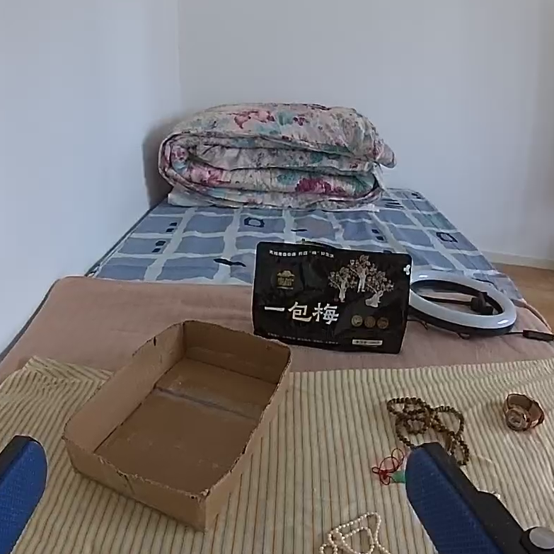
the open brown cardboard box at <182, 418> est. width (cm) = 18
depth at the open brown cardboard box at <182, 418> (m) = 0.52
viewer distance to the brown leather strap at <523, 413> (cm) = 47
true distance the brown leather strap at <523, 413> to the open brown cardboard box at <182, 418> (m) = 0.45
